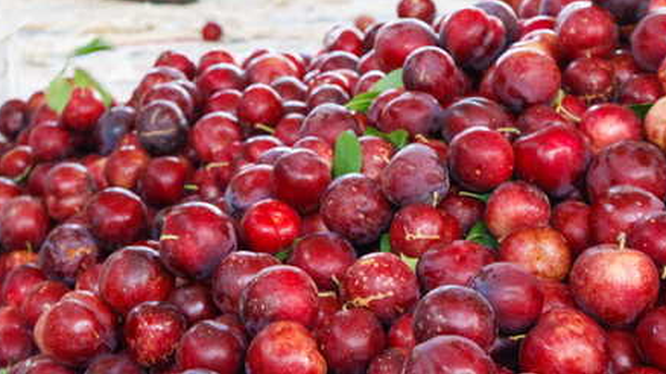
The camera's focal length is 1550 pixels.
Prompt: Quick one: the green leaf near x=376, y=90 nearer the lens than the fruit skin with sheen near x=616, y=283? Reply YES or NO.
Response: NO.

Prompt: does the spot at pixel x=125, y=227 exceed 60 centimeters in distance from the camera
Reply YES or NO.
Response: YES.

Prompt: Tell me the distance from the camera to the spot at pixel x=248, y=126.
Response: 119.2 centimeters.

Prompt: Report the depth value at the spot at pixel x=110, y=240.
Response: 110.5 centimeters.

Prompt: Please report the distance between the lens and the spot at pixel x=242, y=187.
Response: 105.4 centimeters.

